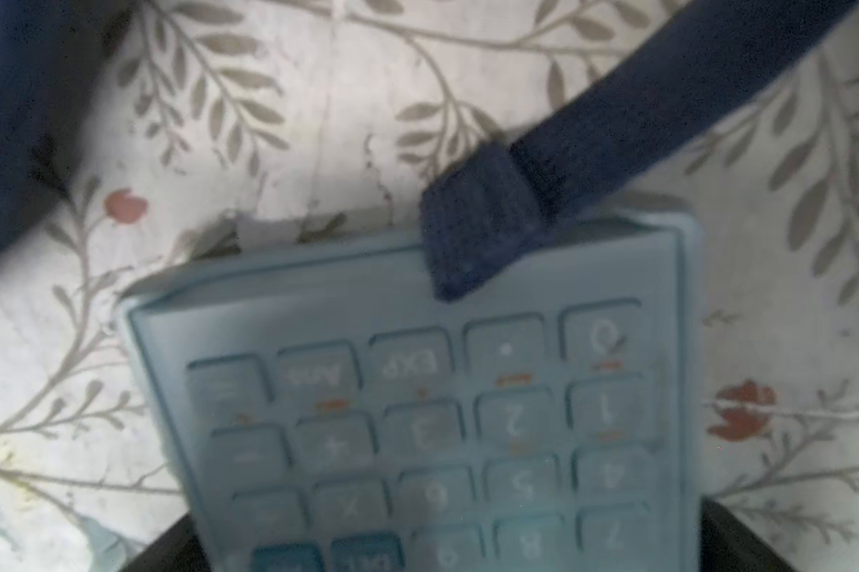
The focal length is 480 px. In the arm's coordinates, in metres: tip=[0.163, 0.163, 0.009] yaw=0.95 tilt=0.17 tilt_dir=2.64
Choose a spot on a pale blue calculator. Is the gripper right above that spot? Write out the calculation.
Pale blue calculator: at (430, 431)
Spot straight below the gripper: (457, 529)
Gap right in the picture ≈ -0.002 m
Gap up in the picture ≈ 0.033 m
Picture right, in the arm's axes = (cos(yaw), sin(yaw)) = (cos(0.95), sin(0.95)) = (0.582, 0.813)
Picture up, in the arm's axes = (-sin(yaw), cos(yaw)) = (-0.813, 0.582)
Move = gap right × picture right + gap up × picture up = -0.002 × (0.582, 0.813) + 0.033 × (-0.813, 0.582) = (-0.028, 0.018) m
New position = tip + move = (0.163, 0.163) + (-0.028, 0.018) = (0.135, 0.181) m
Length of the move = √((-0.028)² + 0.018²) = 0.033 m
Lined up (within 0.02 m)? 0.033 ≥ 0.02, so no
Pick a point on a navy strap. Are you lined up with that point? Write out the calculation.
Navy strap: at (655, 102)
Spot straight below the gripper: (457, 529)
Gap right in the picture ≈ 0.029 m
Gap up in the picture ≈ 0.075 m
Picture right, in the arm's axes = (cos(yaw), sin(yaw)) = (cos(0.95), sin(0.95)) = (0.582, 0.813)
Picture up, in the arm's axes = (-sin(yaw), cos(yaw)) = (-0.813, 0.582)
Move = gap right × picture right + gap up × picture up = 0.029 × (0.582, 0.813) + 0.075 × (-0.813, 0.582) = (-0.044, 0.067) m
New position = tip + move = (0.163, 0.163) + (-0.044, 0.067) = (0.119, 0.230) m
Length of the move = √((-0.044)² + 0.067²) = 0.080 m
Lined up (within 0.02 m)? 0.080 ≥ 0.02, so no
